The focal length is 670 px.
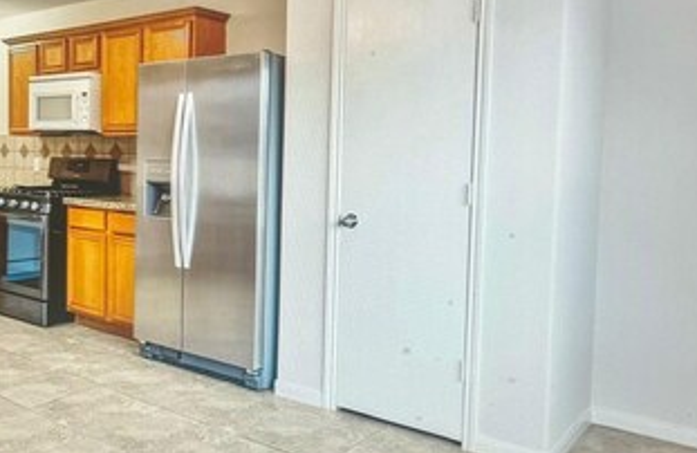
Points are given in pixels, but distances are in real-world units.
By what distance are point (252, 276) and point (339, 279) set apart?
562mm

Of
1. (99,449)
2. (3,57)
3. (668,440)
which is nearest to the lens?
(99,449)

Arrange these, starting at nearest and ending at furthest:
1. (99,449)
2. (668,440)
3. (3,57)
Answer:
1. (99,449)
2. (668,440)
3. (3,57)

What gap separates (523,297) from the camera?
9.88ft

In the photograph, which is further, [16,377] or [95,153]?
[95,153]

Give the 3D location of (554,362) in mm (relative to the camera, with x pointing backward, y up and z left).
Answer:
(-3048, -532, -810)

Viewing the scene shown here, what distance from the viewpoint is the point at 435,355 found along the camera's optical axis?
10.5 feet

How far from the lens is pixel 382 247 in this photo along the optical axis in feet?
10.8

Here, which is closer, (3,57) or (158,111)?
(158,111)

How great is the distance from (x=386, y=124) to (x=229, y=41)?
6.38 feet

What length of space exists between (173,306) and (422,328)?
1580 mm

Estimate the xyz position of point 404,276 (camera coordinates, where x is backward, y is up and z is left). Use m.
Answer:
(-3.24, -0.22, -0.23)

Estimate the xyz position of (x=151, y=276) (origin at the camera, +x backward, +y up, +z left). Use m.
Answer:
(-4.10, -0.31, 1.23)

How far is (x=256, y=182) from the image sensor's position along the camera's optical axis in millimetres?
3641

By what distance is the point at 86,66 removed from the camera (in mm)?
4950

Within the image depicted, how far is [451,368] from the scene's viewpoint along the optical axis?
3174 millimetres

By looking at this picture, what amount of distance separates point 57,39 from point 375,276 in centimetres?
354

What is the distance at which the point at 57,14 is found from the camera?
5.57 metres

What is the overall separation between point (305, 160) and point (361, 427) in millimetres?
1299

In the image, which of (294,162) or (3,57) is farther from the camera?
(3,57)

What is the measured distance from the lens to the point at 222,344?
3827 millimetres

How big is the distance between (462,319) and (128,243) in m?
2.33

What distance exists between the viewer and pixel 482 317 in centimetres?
309
